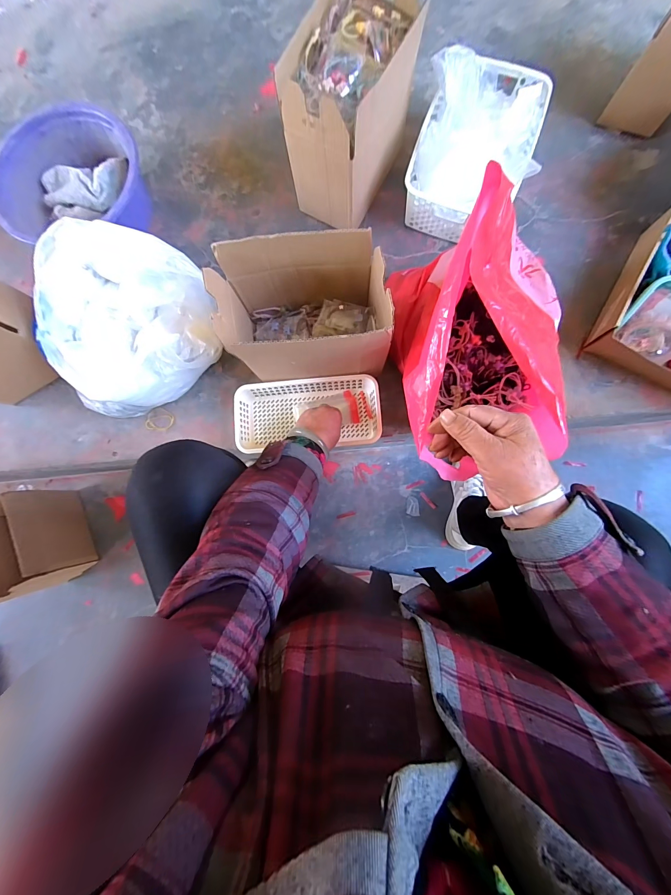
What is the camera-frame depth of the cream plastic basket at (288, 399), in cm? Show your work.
Opposite edges: (233, 420), (381, 407)
Actual size across the line of sight ~ 28.2 cm
Size in the image = sqrt((381 - 233)**2 + (420 - 407)**2) = 149 px
Focal length ~ 320 px
Depth = focal length * actual size / size in the image = 320 * 28.2 / 149 = 60.6 cm
